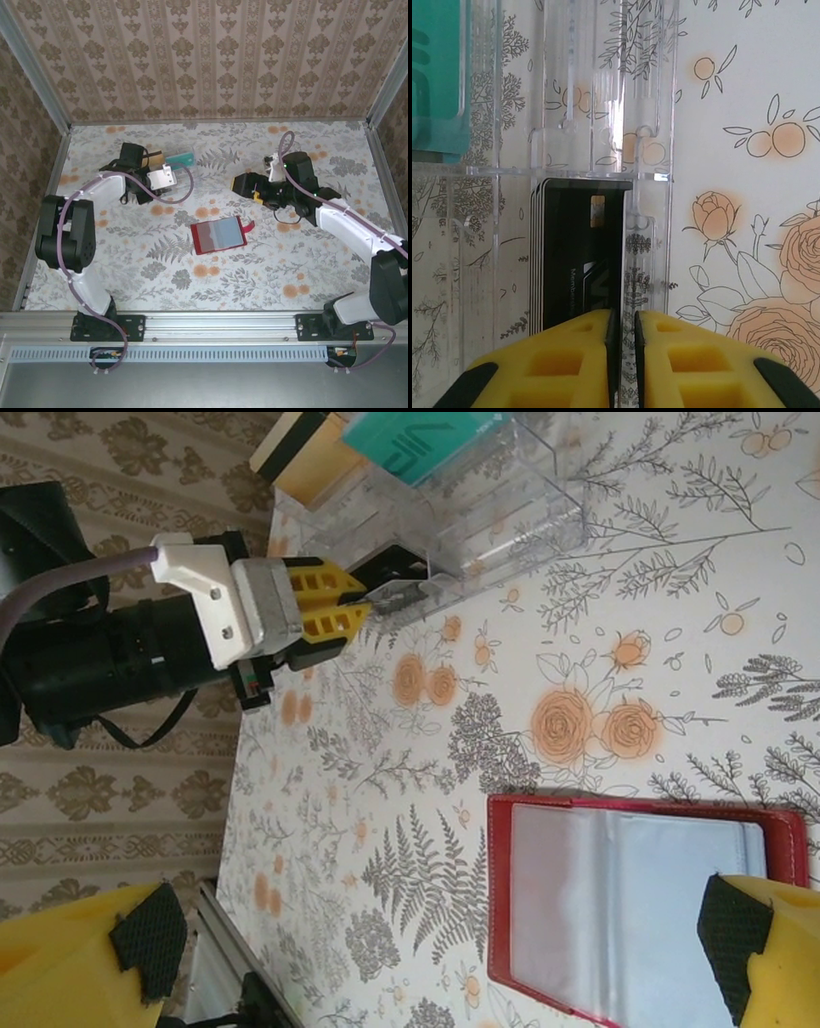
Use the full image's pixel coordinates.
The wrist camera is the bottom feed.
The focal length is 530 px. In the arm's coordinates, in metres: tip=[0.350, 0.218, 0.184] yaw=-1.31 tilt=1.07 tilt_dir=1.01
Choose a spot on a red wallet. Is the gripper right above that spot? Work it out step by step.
Red wallet: at (636, 886)
Spot straight below the gripper: (785, 865)
Offset right in the picture ≈ -0.061 m
Offset up in the picture ≈ -0.011 m
Picture right, in the arm's axes = (cos(yaw), sin(yaw)) = (cos(-1.31), sin(-1.31)) = (0.258, -0.966)
Picture up, in the arm's axes = (-sin(yaw), cos(yaw)) = (0.966, 0.258)
Move = offset right * picture right + offset up * picture up = -0.061 * (0.258, -0.966) + (-0.011) * (0.966, 0.258) = (-0.026, 0.056) m
Target = tip + move = (0.350, 0.218) + (-0.026, 0.056) = (0.324, 0.274) m
Distance to move = sqrt((-0.026)^2 + 0.056^2) = 0.062 m
Lined up (within 0.02 m)? 0.062 >= 0.02, so no
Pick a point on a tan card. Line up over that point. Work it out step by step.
Tan card: at (305, 446)
Spot straight below the gripper: (785, 865)
Offset right in the picture ≈ -0.198 m
Offset up in the picture ≈ 0.261 m
Picture right, in the arm's axes = (cos(yaw), sin(yaw)) = (cos(-1.31), sin(-1.31)) = (0.258, -0.966)
Picture up, in the arm's axes = (-sin(yaw), cos(yaw)) = (0.966, 0.258)
Move = offset right * picture right + offset up * picture up = -0.198 * (0.258, -0.966) + 0.261 * (0.966, 0.258) = (0.201, 0.259) m
Target = tip + move = (0.350, 0.218) + (0.201, 0.259) = (0.551, 0.477) m
Distance to move = sqrt(0.201^2 + 0.259^2) = 0.328 m
Lined up already (within 0.02 m)? 0.328 >= 0.02, so no
